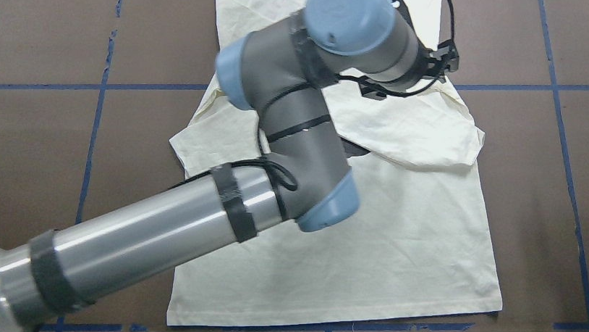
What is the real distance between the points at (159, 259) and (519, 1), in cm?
81.0
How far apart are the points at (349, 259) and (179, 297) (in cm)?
26.4
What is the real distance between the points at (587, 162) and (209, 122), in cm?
64.6
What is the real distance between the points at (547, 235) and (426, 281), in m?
0.211
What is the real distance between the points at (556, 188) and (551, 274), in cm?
14.0
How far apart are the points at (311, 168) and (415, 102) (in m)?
0.416
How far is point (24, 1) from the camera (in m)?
0.959
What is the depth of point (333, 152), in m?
0.524
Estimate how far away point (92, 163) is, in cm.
84.5
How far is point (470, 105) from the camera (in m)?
0.887
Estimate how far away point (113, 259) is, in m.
0.464
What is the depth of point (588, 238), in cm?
80.5
